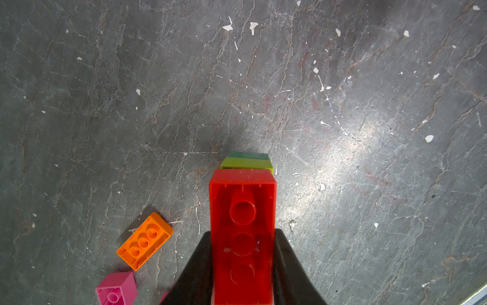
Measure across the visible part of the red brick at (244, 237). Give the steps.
Actual span ≈ 3.0 cm
Opposite edges: (211, 237), (274, 237)
Span in the image = 274 − 211 = 63 px
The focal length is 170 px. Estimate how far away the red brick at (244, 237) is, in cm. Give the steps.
Distance = focal length × actual span ÷ span in the image = 170 × 3.0 ÷ 63 = 8.1 cm
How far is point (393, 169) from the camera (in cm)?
17.5
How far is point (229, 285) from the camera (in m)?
0.08
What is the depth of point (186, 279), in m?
0.07
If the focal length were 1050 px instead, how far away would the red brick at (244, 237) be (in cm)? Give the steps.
Distance = focal length × actual span ÷ span in the image = 1050 × 3.0 ÷ 63 = 50.0 cm
